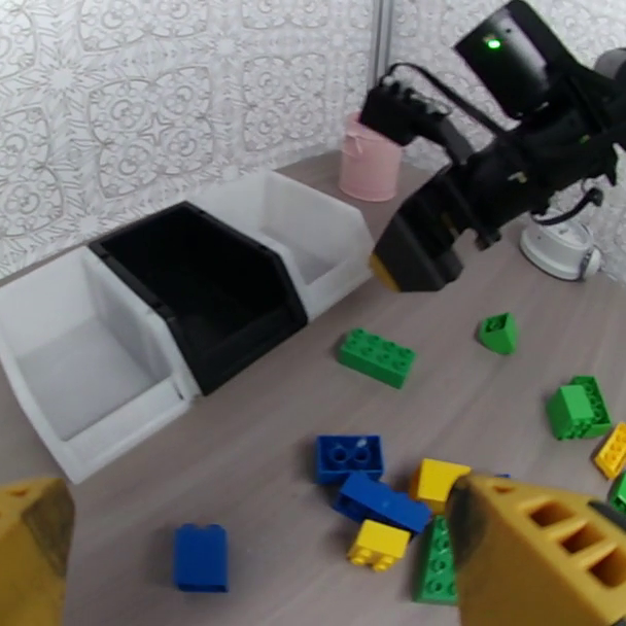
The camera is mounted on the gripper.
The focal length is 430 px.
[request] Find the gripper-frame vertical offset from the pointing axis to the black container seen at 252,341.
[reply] down 10.8 cm
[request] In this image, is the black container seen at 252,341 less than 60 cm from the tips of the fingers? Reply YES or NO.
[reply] YES
